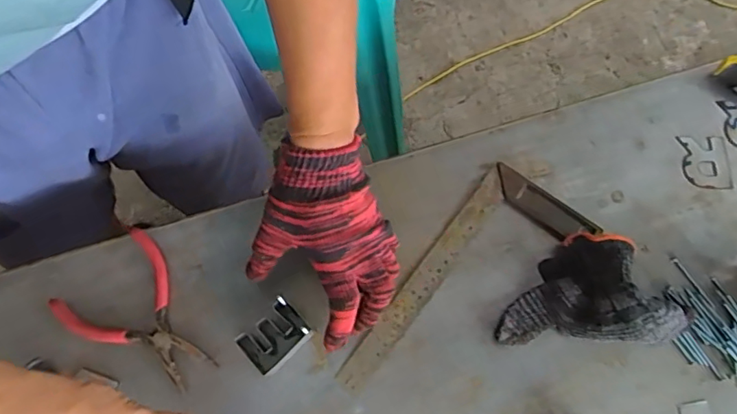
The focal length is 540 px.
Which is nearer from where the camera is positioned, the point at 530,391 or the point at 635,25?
the point at 530,391

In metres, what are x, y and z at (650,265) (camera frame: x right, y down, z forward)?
(0.254, 0.053, 0.497)

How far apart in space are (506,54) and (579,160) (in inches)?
37.68

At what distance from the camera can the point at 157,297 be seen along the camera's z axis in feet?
1.560

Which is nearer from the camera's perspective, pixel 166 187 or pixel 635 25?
pixel 166 187

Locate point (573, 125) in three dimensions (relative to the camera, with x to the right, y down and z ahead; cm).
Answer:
(20.6, -8.2, 55.3)

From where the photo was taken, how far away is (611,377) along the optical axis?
1.547 ft

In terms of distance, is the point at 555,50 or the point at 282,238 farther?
the point at 555,50

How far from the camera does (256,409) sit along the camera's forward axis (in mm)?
454

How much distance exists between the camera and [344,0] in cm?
37.6

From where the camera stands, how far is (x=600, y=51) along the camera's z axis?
143.0cm

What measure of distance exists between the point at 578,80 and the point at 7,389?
4.617 feet

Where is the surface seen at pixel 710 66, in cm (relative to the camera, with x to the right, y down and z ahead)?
(34.7, -14.3, 55.9)

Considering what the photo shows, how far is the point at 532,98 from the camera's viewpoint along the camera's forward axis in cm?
136.1

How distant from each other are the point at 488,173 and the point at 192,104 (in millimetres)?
297

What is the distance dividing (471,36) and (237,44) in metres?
0.960

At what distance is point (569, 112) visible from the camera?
0.556 meters

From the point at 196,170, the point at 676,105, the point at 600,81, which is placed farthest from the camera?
the point at 600,81

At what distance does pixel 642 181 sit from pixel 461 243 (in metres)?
0.185

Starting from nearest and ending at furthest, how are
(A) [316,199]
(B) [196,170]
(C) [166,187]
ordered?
(A) [316,199], (B) [196,170], (C) [166,187]

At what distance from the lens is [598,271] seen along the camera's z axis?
0.457 metres

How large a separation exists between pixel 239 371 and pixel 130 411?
15.7 cm

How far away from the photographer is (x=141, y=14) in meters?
0.428
